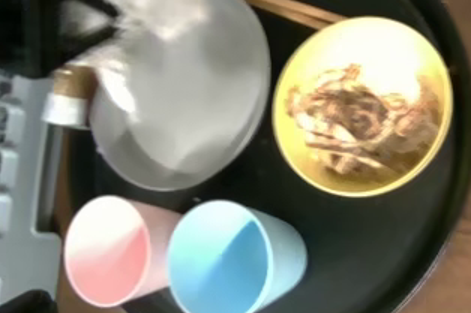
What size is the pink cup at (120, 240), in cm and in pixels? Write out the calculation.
Physical span ≈ 7.4 cm
Edges: (107, 306), (128, 201)
Span in the image = √((128 − 107)² + (306 − 201)²) = 107 px
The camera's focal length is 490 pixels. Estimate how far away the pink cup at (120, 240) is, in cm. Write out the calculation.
Depth = focal length × physical span / span in the image = 490 × 7.4 / 107 = 33.9 cm
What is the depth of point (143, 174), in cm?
42.7
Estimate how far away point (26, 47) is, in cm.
28.7
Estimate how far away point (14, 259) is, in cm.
43.0
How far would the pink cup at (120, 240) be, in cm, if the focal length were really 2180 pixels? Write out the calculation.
Depth = focal length × physical span / span in the image = 2180 × 7.4 / 107 = 150.8 cm
